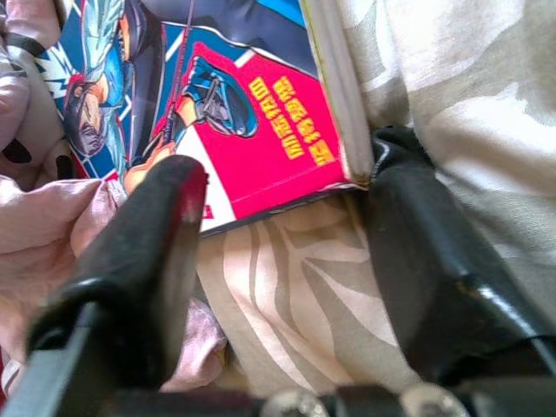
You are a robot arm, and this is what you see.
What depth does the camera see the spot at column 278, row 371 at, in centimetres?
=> 13.5cm.
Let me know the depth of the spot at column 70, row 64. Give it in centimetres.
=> 21.6cm.
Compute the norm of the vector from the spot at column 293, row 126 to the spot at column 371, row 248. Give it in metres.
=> 0.039m.
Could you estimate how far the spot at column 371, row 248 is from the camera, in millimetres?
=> 84mm.
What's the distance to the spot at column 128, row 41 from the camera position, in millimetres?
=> 160mm.
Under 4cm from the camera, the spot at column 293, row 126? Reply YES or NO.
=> NO.
